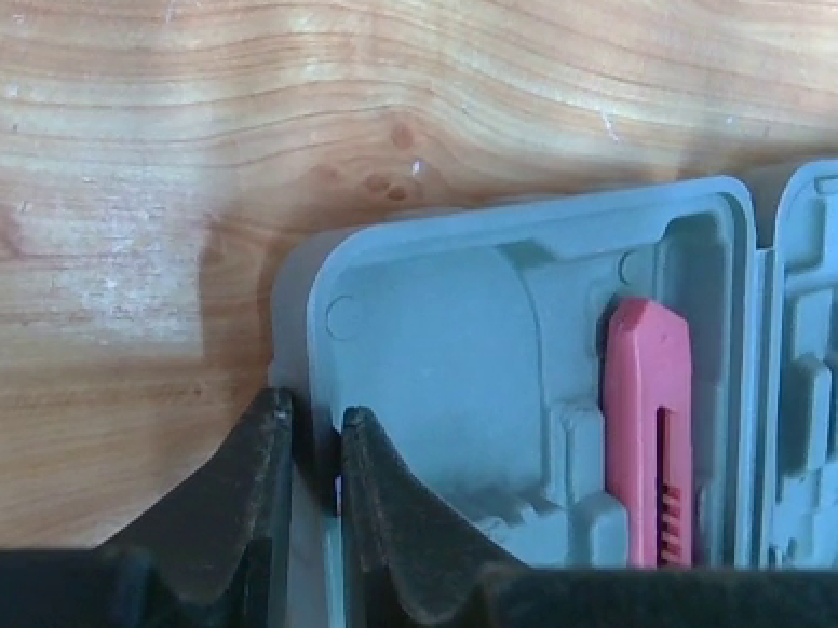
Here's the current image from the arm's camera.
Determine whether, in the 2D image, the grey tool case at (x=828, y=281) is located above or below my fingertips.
Above
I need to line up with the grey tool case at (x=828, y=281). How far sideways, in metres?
Right: 0.140m
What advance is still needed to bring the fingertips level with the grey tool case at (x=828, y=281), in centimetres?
7.7cm
